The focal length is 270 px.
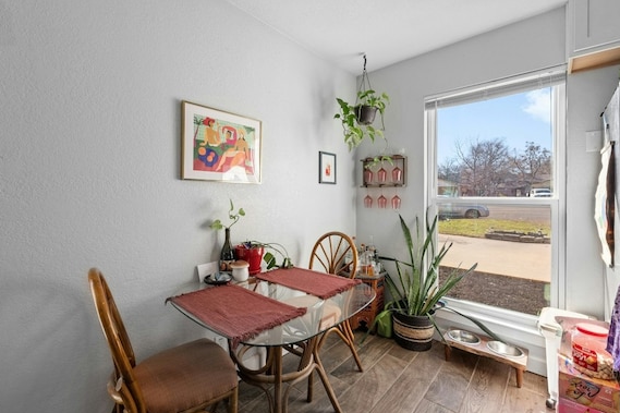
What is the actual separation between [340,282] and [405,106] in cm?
185

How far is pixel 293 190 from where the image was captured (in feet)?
7.57

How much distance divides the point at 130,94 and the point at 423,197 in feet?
7.78

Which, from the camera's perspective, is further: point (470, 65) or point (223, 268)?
point (470, 65)

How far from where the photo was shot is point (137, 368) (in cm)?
122

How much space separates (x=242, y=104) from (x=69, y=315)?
1.53 meters

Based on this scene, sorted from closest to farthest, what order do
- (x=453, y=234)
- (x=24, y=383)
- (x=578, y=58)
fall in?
1. (x=24, y=383)
2. (x=578, y=58)
3. (x=453, y=234)

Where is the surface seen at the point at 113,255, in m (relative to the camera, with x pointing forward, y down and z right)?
(1.36, 0.25, -1.00)

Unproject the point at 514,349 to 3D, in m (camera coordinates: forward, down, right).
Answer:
(2.11, 1.03, 1.48)

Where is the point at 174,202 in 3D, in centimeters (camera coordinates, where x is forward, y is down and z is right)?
(157, -3, -80)

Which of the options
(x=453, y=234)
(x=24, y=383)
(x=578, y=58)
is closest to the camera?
(x=24, y=383)

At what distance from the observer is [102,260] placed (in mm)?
1324

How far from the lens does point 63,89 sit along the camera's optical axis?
3.85 ft

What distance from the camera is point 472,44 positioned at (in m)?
2.27

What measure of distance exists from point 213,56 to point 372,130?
1518 mm

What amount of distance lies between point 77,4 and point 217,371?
1.80m

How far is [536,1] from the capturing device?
185 centimetres

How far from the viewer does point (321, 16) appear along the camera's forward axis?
1.94 metres

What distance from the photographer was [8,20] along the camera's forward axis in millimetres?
1030

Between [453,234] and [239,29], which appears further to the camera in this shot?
[453,234]

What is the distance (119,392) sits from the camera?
39.8 inches

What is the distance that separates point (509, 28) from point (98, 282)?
2999mm
